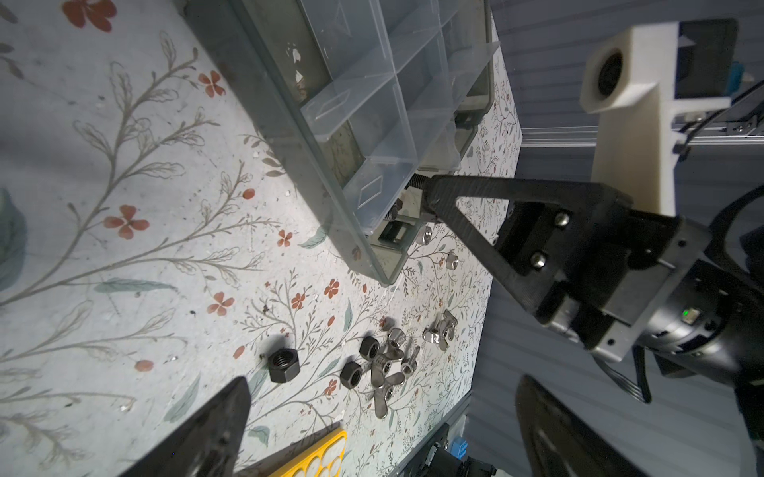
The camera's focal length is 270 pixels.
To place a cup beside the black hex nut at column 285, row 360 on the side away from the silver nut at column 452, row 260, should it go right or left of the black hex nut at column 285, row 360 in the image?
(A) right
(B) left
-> B
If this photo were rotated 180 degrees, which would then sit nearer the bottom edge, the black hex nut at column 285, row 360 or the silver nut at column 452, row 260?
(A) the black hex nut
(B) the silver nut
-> B
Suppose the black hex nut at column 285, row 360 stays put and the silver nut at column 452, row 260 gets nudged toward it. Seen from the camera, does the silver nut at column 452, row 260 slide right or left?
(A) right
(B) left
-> B
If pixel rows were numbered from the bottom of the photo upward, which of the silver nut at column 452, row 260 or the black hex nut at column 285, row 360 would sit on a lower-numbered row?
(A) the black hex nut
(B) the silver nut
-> A
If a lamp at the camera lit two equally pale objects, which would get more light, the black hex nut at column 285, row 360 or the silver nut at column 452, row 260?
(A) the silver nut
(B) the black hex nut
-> B
